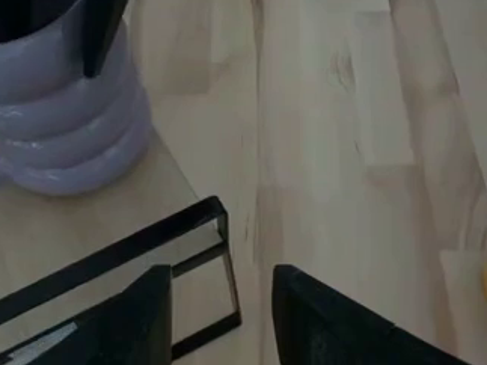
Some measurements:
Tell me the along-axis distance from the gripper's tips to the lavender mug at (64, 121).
11 centimetres
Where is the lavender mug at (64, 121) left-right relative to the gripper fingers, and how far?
left 6 centimetres
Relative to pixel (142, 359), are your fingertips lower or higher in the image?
higher
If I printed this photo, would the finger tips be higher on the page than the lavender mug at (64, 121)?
no
